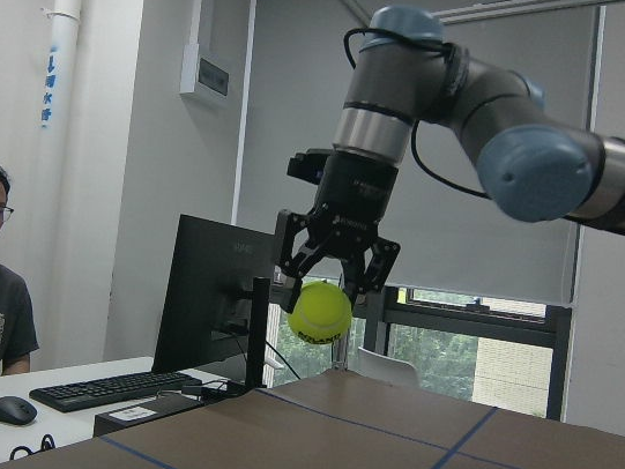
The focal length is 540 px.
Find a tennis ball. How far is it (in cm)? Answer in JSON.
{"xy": [320, 317], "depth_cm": 55.3}
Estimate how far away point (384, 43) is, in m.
0.53
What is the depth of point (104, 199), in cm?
238.3
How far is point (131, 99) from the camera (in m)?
2.34
